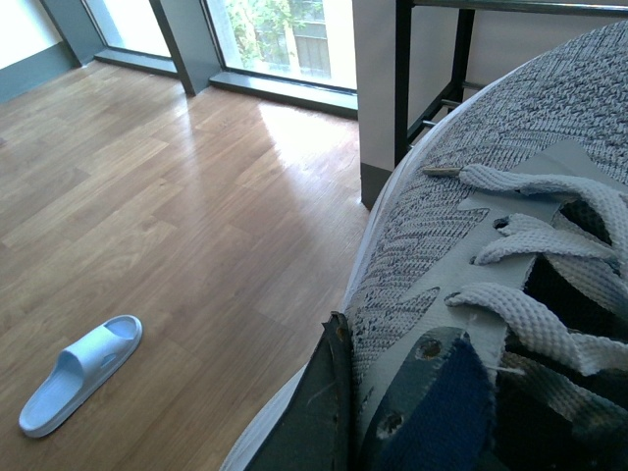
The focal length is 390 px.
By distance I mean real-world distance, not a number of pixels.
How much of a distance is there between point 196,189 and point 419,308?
3.501 feet

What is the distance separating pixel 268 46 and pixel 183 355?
122.7 cm

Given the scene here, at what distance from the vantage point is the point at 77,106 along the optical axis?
1.634 metres

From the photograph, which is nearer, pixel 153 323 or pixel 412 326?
pixel 412 326

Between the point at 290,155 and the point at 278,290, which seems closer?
the point at 278,290

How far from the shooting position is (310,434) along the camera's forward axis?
0.199 ft

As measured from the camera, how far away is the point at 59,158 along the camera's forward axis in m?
1.311

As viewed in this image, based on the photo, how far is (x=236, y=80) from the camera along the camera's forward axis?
1.548m

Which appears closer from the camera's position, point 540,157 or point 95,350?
point 540,157

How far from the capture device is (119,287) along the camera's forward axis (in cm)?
85.0

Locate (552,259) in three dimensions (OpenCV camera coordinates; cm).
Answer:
(5.1, 0.4, 8.2)

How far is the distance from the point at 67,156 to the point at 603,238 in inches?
61.07

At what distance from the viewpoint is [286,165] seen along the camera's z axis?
3.666ft

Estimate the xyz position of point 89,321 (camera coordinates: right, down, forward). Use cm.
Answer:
(-45.7, 16.4, 79.4)

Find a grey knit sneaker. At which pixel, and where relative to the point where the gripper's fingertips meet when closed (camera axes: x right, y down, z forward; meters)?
(442,226), offset (0.024, -0.025, -0.001)

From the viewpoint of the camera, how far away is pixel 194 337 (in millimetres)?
727

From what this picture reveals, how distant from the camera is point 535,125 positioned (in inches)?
4.43

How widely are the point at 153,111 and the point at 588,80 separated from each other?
5.318 feet
